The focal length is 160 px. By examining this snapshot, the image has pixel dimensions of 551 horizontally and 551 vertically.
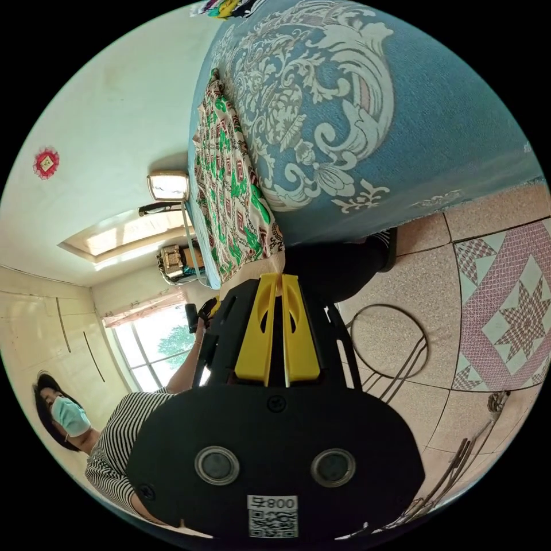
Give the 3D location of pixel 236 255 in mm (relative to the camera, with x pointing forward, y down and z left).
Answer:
(409, -67, 106)

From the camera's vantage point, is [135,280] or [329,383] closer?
[329,383]

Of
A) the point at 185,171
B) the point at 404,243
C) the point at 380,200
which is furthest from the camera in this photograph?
the point at 185,171

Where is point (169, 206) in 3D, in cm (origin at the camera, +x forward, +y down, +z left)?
(151.8, -87.2, 127.4)

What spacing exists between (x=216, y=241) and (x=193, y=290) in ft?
11.285

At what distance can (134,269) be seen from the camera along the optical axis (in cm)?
285.8

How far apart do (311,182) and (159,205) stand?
2057mm

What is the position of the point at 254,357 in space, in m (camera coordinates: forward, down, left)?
(0.065, 0.033, 0.010)

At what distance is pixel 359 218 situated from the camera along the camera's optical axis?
19.6cm

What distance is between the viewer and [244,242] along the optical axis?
0.323 meters

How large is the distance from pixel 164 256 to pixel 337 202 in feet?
10.687

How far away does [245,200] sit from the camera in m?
0.247

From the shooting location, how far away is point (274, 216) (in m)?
0.214

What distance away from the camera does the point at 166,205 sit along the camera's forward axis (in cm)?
147.6

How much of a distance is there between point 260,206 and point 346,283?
25.4 centimetres

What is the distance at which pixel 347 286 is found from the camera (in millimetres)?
350

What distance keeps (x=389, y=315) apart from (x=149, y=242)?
3.274 metres

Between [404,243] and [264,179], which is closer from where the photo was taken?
[264,179]

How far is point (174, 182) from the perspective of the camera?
3.711 ft

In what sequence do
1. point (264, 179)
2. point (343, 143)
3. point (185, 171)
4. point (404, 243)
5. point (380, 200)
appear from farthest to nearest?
1. point (185, 171)
2. point (404, 243)
3. point (264, 179)
4. point (380, 200)
5. point (343, 143)

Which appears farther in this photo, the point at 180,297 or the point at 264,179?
the point at 180,297

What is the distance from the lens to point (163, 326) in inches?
130.62

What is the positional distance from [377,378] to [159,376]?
489.9cm
